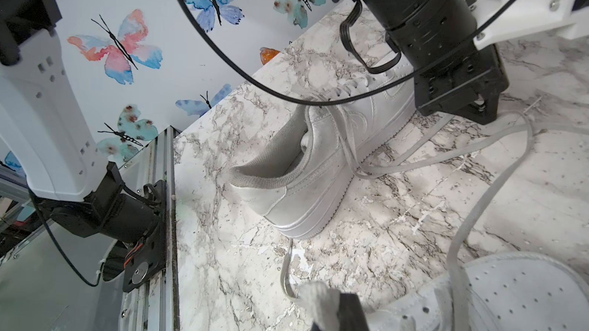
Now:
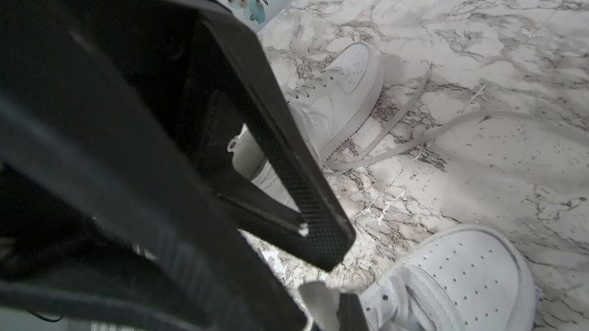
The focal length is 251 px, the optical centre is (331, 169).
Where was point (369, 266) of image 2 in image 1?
[401, 277]
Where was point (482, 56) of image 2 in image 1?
[539, 66]
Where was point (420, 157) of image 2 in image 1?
[463, 168]
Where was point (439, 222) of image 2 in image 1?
[482, 239]
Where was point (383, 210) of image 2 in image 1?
[419, 219]
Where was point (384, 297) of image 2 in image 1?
[424, 309]
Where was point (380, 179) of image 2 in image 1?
[417, 186]
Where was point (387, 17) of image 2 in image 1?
hidden
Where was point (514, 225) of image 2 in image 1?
[572, 251]
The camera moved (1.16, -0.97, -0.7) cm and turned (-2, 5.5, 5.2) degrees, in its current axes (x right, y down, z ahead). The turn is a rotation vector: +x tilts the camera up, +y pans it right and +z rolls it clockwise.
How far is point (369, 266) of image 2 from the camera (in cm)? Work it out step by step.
In image 1: (401, 277)
Lens distortion: small, but non-square pixels can throw off triangulation
Depth by eye ≈ 24.9 cm
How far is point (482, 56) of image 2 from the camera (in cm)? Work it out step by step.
In image 1: (539, 66)
Lens distortion: small, but non-square pixels can throw off triangulation
Depth by eye ≈ 31.3 cm
